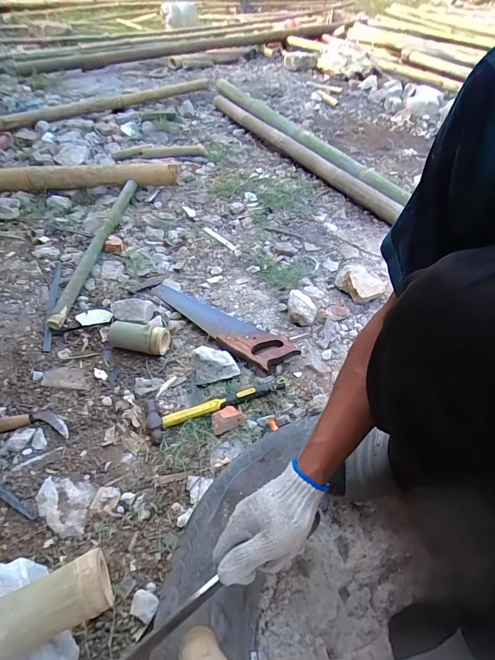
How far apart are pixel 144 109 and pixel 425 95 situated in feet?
5.64

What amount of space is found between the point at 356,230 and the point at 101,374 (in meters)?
0.98

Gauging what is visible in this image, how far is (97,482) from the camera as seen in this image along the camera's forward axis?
0.69m

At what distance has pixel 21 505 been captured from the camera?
65.1 centimetres

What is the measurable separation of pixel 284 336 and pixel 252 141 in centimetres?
139.5

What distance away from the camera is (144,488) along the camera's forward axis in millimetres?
686

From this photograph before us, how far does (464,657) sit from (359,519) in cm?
17.6

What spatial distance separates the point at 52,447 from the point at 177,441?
0.804 ft

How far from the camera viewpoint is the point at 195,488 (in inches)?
27.32

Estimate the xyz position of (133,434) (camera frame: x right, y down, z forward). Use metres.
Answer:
(-0.239, 0.217, 0.763)

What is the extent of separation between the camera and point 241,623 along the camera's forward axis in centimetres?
42.1

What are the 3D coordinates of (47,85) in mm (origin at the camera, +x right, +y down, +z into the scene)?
(-1233, -1503, 2247)

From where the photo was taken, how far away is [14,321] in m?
0.95

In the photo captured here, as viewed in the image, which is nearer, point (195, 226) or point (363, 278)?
point (363, 278)

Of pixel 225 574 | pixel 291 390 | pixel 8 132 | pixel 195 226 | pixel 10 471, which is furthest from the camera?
pixel 8 132

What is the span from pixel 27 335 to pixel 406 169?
65.98 inches

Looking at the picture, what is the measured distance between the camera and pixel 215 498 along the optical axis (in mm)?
519

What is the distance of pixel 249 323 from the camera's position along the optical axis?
3.206 ft

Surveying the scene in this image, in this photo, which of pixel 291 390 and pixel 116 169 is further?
pixel 116 169

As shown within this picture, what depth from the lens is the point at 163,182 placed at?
1.50 metres

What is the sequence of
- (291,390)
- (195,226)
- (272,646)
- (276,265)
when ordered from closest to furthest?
1. (272,646)
2. (291,390)
3. (276,265)
4. (195,226)

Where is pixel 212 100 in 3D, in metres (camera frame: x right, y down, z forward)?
(-0.229, -1.500, 2.385)

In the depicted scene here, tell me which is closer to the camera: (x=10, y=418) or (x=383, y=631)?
(x=383, y=631)
